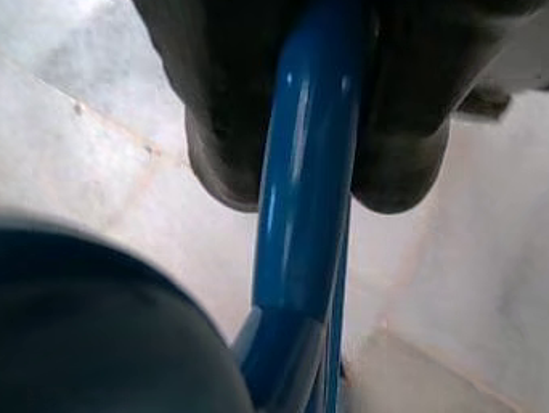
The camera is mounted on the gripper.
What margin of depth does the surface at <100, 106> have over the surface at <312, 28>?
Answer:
55.3 cm.
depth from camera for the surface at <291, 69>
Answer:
6.7 cm.
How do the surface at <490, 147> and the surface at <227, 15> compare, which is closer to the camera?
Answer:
The surface at <227, 15>.
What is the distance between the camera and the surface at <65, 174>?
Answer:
62.1 cm.
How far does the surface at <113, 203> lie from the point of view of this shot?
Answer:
61.8 cm.
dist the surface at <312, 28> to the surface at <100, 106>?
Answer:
58.1 cm.
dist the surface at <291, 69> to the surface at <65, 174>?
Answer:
58.8 cm.
